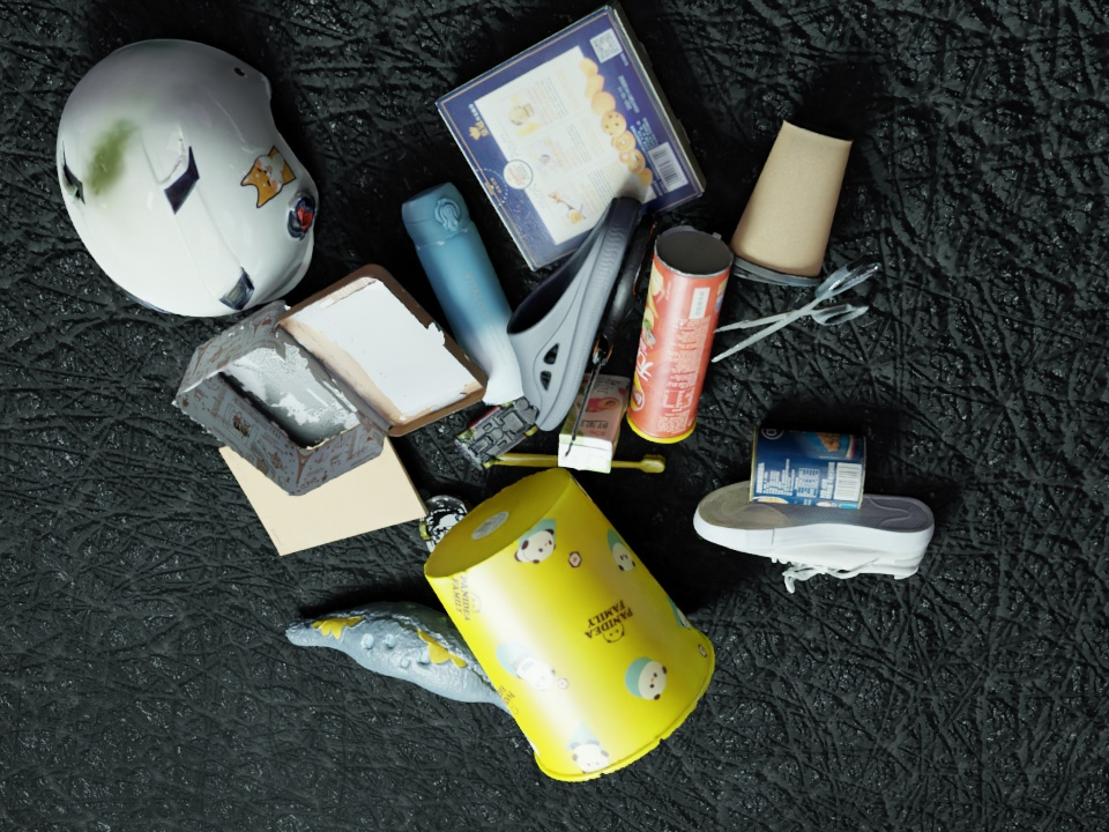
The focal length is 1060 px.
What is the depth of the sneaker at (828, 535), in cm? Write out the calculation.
Edges: (692, 523), (928, 546)
Actual size parallel to the image plane ~ 24.6 cm
Apparent size = sqrt((928 - 692)**2 + (546 - 523)**2) = 237 px
Distance from the camera = focal length * actual size / apparent size = 1060 * 24.6 / 237 = 110.0 cm
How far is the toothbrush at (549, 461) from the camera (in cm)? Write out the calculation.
Edges: (490, 462), (665, 463)
Actual size parallel to the image plane ~ 18.7 cm
Apparent size = sqrt((665 - 490)**2 + (463 - 462)**2) = 175 px
Distance from the camera = focal length * actual size / apparent size = 1060 * 18.7 / 175 = 113.3 cm
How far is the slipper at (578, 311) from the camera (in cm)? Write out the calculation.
Edges: (628, 196), (541, 431)
Actual size parallel to the image plane ~ 23.1 cm
Apparent size = sqrt((628 - 541)**2 + (431 - 196)**2) = 251 px
Distance from the camera = focal length * actual size / apparent size = 1060 * 23.1 / 251 = 97.6 cm
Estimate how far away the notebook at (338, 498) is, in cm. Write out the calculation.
Edges: (248, 501), (400, 460)
Actual size parallel to the image plane ~ 17.9 cm
Apparent size = sqrt((400 - 248)**2 + (501 - 460)**2) = 157 px
Distance from the camera = focal length * actual size / apparent size = 1060 * 17.9 / 157 = 120.9 cm
